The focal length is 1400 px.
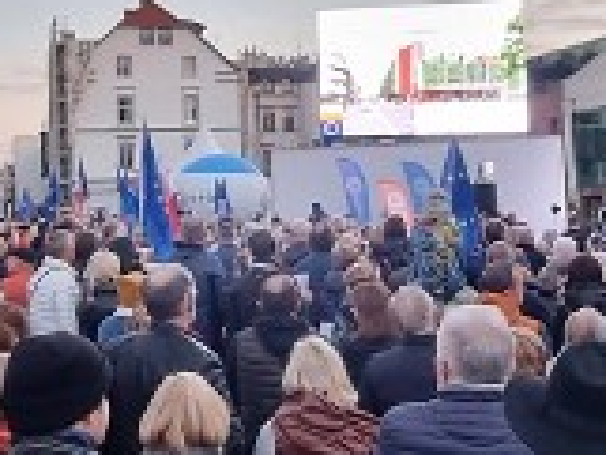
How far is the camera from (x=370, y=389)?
265 inches

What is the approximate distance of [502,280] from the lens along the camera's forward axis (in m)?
9.35

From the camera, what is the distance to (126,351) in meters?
7.29

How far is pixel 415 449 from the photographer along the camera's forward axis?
492cm

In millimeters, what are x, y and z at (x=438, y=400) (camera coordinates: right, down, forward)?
(480, 607, 4989)

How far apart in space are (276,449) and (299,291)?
320 centimetres

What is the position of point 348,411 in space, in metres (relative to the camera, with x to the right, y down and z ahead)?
(0.18, 0.73, 5.60)

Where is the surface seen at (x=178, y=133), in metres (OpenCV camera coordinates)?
(-7.08, -5.41, 79.50)

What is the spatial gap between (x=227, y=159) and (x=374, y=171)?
6.65 meters

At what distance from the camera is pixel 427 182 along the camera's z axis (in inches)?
1259

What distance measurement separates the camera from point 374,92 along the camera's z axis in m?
58.2

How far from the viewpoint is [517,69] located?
5704 cm

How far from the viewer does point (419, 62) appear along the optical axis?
57848 millimetres

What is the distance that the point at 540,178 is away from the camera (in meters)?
36.0
